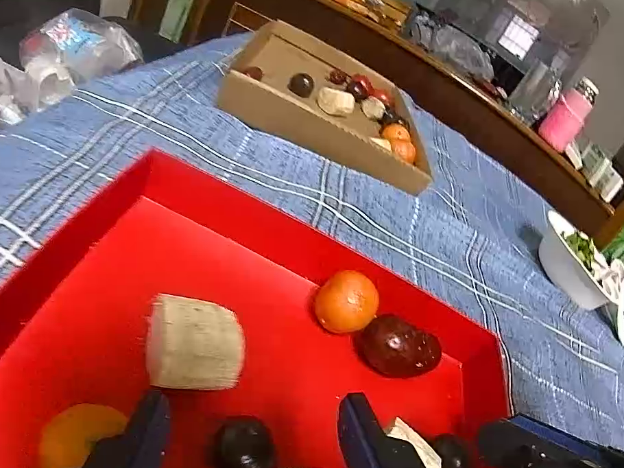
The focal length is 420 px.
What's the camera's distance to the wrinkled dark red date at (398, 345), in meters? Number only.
0.197
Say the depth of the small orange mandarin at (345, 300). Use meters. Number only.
0.200
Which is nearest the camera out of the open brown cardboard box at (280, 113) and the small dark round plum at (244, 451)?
small dark round plum
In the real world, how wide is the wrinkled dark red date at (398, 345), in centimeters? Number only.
3.0
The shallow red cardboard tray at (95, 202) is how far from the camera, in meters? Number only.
0.171
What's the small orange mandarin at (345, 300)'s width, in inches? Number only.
1.3
